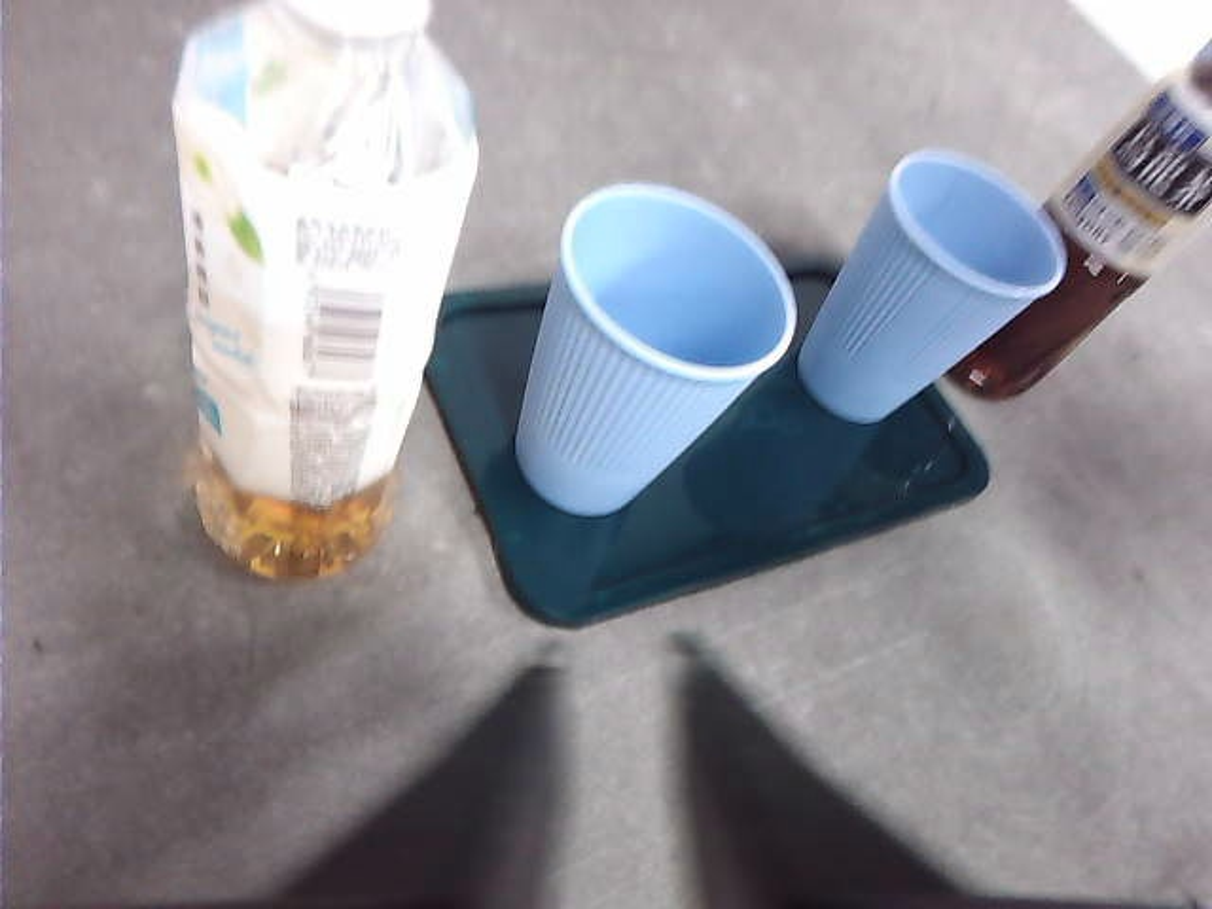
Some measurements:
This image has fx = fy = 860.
open gripper how much for the cup at x=671, y=303 (cm)? Roughly is fine. Don't use digits.
seven centimetres
Say the depth of the tray. [cm] Roughly is fine. Don't use digits.
forty centimetres
how far is it the dark bottle at x=1139, y=197 to the tray at x=784, y=481
[cm] Roughly is fine. Don't use digits.
twenty centimetres
How long is the cup at x=671, y=303 in actual size (cm)? Roughly is fine. Don't use digits.
twelve centimetres
